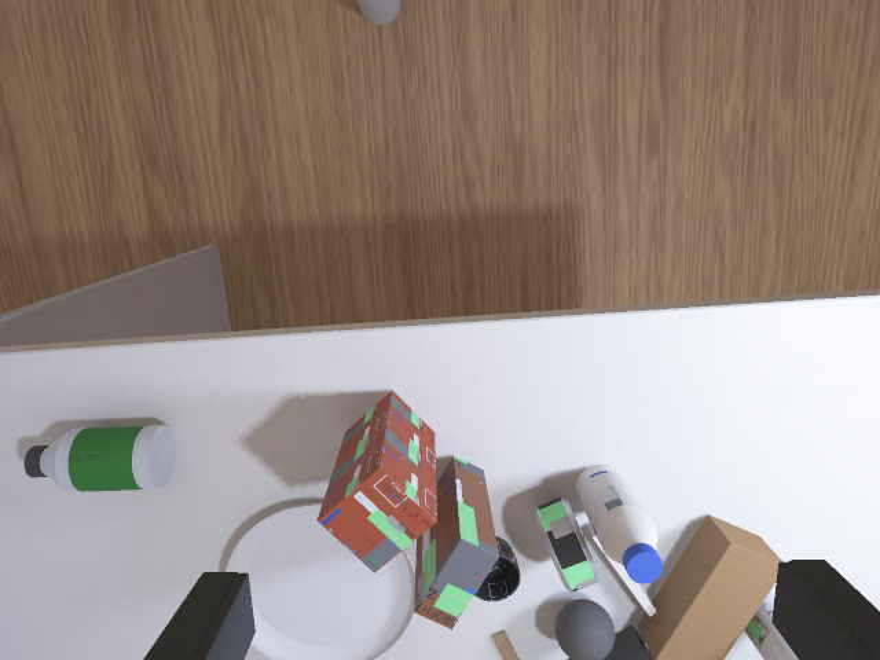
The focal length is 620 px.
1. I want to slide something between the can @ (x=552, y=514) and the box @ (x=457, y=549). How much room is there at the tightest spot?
0.056 metres
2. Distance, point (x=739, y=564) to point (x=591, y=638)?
0.163 metres
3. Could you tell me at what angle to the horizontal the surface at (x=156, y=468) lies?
89 degrees
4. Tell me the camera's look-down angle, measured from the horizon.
76 degrees
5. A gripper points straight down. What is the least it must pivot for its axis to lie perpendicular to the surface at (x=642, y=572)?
0 degrees
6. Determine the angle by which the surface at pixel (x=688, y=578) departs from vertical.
0 degrees
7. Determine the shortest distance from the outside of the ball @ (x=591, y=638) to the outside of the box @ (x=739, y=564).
0.040 metres
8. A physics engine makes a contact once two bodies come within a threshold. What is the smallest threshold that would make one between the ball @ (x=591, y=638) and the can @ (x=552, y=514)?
0.041 metres
